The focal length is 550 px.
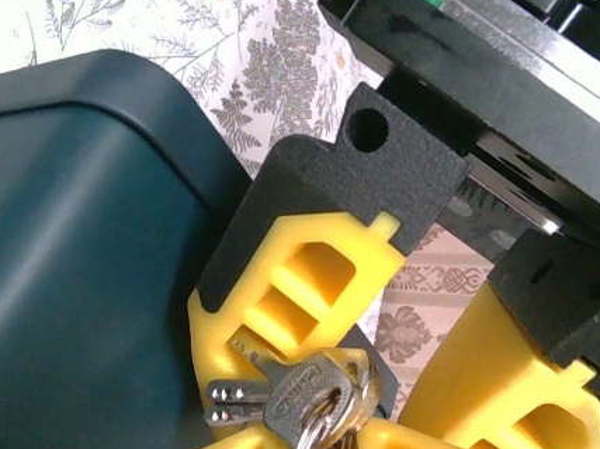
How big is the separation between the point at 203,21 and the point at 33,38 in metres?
0.130

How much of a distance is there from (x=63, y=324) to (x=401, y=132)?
0.062 meters

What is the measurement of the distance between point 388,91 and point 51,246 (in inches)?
2.28

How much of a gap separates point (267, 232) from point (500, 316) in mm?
48

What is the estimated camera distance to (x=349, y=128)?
0.255 feet

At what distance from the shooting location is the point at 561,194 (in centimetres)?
7.4

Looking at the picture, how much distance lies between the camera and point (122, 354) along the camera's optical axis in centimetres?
10.0

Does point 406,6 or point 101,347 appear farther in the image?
point 101,347

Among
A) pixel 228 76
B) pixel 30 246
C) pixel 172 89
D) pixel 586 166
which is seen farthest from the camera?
pixel 228 76

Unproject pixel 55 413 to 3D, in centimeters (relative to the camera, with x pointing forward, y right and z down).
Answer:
(8.9, -4.0, 3.1)

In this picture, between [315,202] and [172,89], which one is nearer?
[315,202]

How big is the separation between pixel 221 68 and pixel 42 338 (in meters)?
0.321

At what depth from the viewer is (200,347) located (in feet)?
0.326

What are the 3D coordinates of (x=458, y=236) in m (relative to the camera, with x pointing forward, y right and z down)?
(0.183, 0.053, 0.004)

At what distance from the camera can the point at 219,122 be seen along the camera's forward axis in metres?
0.380

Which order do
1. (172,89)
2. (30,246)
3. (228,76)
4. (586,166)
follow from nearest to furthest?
(586,166)
(30,246)
(172,89)
(228,76)

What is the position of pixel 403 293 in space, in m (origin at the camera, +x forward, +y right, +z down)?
(0.654, 0.125, 0.084)

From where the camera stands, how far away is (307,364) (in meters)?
0.086

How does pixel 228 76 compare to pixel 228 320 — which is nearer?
pixel 228 320

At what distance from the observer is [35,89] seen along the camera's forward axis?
0.107 metres

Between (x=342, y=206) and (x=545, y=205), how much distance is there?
42 millimetres

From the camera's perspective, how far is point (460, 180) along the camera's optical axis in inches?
2.94

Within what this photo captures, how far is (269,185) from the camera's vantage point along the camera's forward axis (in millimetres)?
82
